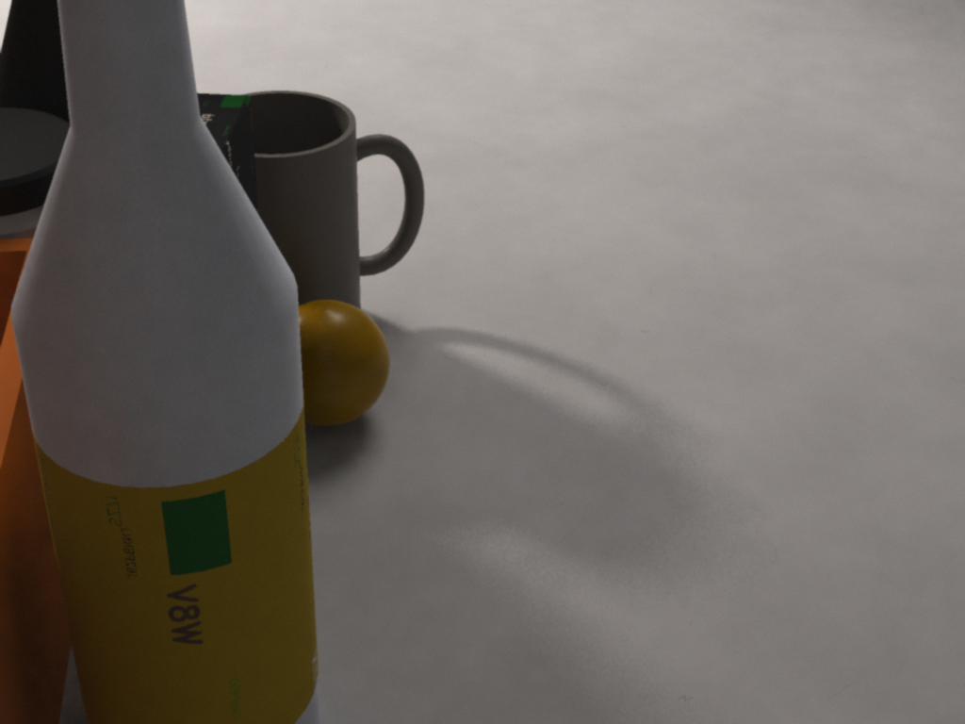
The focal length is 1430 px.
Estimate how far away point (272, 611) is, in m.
0.420
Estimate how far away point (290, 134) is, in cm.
69.9
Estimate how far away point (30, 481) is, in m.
0.474
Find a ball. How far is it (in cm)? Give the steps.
Location: (340, 362)
Endpoints: (342, 301), (348, 422)
Size in the image = √((348 - 342)² + (422 - 301)²) = 121 px
Actual size ≈ 5.3 cm
Depth = focal length · actual size / size in the image = 1430 · 5.3 / 121 = 62.6 cm
